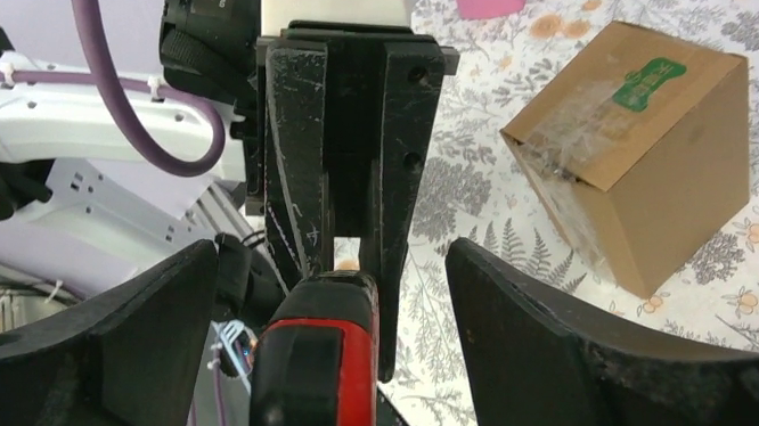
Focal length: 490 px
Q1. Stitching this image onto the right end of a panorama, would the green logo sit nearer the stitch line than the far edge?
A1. No.

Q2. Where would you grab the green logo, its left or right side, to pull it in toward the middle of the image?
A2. Left.

